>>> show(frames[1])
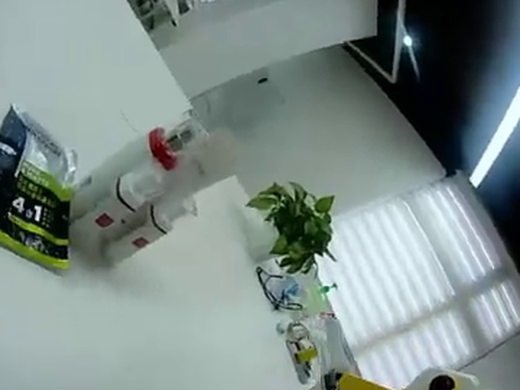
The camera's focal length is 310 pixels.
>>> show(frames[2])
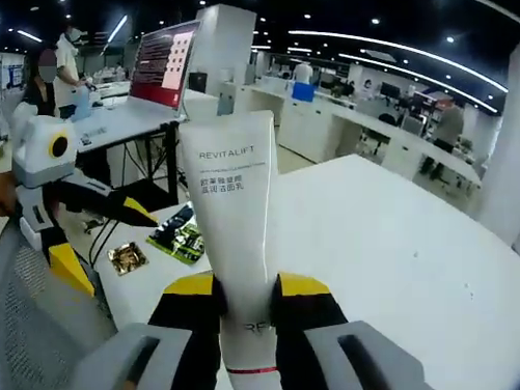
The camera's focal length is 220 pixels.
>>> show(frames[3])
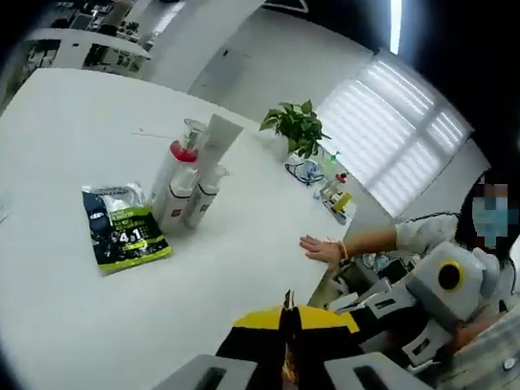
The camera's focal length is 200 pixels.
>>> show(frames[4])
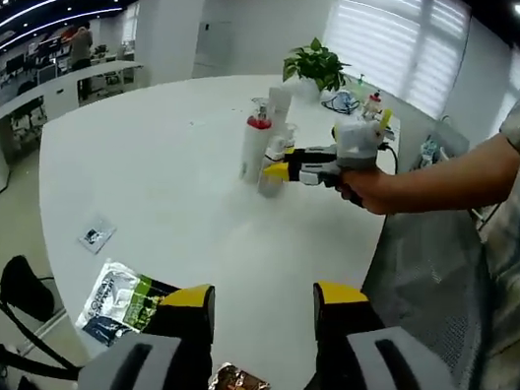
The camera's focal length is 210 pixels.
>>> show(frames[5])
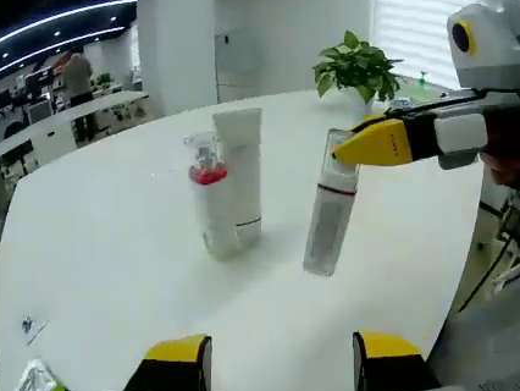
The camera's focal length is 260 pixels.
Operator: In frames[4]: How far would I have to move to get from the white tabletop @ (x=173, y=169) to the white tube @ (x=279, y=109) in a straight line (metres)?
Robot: 0.25
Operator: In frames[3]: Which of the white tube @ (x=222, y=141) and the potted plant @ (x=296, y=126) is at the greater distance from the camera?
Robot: potted plant
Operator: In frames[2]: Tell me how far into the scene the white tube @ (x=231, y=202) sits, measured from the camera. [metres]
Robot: 0.09
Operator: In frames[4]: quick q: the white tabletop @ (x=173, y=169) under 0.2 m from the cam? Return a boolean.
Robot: false
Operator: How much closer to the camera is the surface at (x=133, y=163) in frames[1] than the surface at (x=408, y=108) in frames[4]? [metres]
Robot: 1.51
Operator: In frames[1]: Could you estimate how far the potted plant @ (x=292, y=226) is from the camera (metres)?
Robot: 1.13
